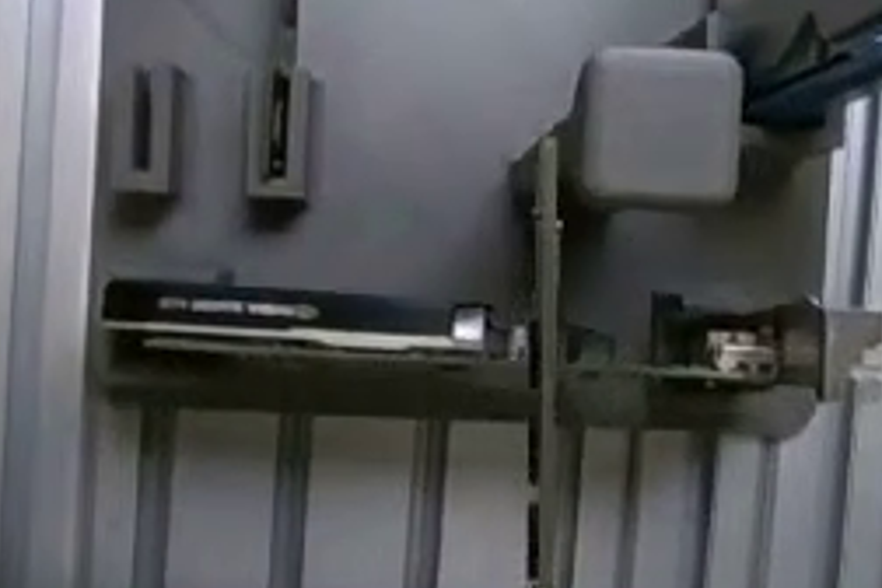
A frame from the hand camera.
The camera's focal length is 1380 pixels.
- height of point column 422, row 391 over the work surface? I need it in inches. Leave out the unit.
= 0.0
